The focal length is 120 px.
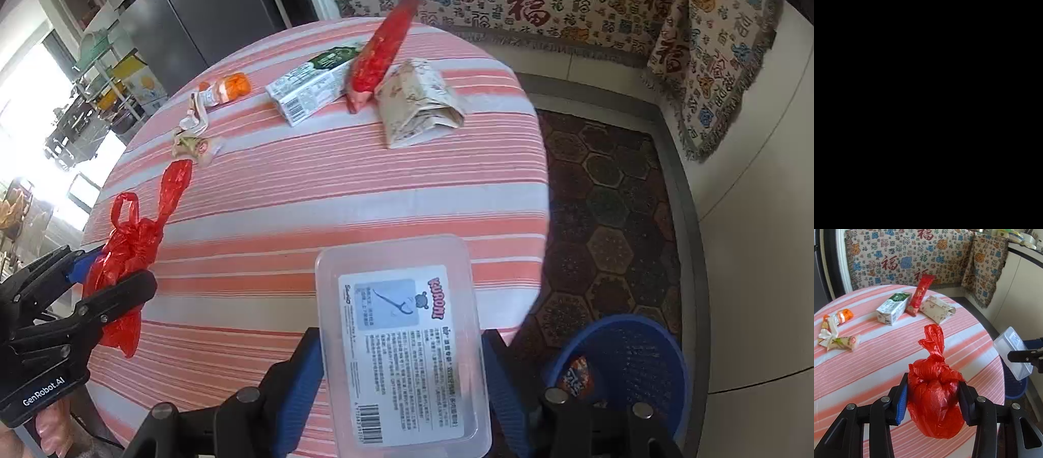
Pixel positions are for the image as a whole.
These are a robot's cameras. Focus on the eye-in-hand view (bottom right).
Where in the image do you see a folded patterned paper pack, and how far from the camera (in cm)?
[937,309], 30.4 cm

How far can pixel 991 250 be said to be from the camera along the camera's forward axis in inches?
23.64

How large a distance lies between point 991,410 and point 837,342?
0.952 feet

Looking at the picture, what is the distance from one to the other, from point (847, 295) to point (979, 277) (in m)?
0.914

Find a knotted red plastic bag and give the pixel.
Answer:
(935, 403)

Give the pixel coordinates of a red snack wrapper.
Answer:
(920, 294)

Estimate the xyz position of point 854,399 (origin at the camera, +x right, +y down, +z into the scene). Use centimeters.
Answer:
(-13.1, 9.7, 16.5)

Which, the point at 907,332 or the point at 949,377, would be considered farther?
the point at 907,332

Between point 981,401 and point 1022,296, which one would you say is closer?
point 981,401

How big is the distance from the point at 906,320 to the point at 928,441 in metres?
0.276

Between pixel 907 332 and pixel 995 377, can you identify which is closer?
pixel 995 377

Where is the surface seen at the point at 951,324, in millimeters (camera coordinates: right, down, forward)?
(63, -53, 318)

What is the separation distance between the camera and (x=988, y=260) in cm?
66.3

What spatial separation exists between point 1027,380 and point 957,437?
20.49 inches

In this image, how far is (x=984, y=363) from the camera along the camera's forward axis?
0.241m

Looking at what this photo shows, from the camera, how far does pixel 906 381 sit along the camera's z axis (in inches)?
4.10

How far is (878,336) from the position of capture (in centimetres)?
26.4

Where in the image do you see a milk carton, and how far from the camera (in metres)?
[894, 309], 0.274 metres

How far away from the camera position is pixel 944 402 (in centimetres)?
8.8

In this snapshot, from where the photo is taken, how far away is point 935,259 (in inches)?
30.16

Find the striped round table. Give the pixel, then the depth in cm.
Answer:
[855,372], 20.0 cm

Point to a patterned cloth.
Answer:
(914,255)

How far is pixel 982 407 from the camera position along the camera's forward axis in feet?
0.210
